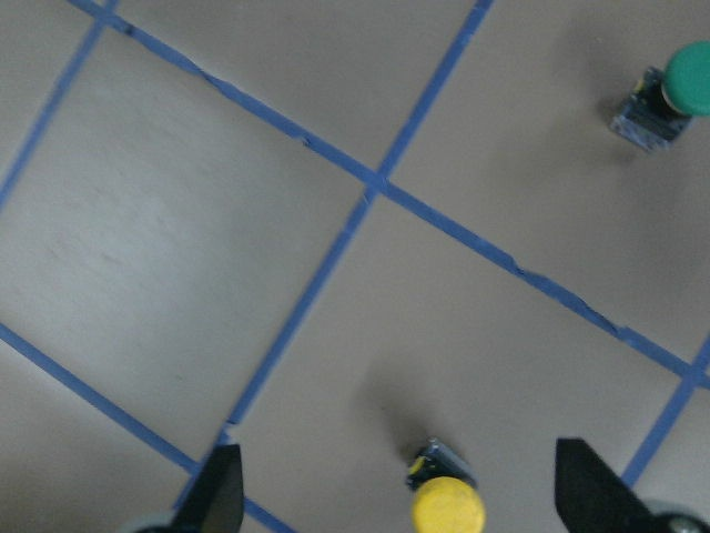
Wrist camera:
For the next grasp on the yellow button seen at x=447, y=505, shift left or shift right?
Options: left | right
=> right
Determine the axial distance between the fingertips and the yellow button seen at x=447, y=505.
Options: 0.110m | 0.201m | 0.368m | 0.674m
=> 0.110m
